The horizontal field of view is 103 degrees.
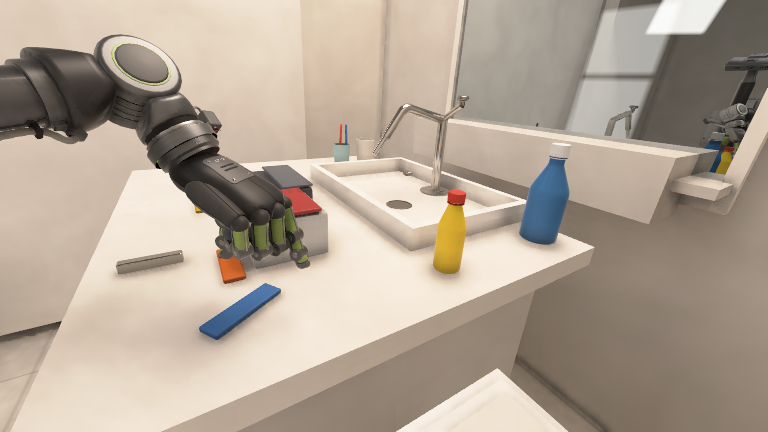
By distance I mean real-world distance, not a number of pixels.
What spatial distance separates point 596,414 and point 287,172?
140.7cm

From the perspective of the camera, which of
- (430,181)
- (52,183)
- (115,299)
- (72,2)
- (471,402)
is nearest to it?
(471,402)

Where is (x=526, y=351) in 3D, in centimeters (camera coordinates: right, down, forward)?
(64.3, 61.1, 137.8)

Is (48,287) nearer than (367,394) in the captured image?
No

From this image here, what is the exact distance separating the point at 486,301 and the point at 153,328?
424 mm

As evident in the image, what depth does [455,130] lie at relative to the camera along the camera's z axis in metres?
1.209

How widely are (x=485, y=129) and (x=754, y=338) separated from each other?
90.6cm

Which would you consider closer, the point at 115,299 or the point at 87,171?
the point at 115,299

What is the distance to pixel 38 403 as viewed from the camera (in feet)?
0.856

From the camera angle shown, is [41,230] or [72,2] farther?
[41,230]

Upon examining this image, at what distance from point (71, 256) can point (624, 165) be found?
6.907ft

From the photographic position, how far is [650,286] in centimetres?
94.8

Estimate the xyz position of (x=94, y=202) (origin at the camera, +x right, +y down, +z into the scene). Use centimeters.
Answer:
(-127.3, -5.9, 134.3)

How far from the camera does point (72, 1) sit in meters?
1.114

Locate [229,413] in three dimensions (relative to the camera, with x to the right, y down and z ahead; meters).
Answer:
(-0.139, 0.177, 0.275)

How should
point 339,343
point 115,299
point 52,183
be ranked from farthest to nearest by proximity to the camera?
point 52,183 > point 115,299 > point 339,343

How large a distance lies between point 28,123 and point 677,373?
1459 mm

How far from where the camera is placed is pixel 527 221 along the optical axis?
60.1cm

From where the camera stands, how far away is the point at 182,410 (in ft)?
0.859

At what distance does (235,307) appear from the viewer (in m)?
0.373

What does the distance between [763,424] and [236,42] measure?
7.307 feet

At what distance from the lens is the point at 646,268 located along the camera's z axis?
3.116 feet

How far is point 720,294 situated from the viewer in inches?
32.27
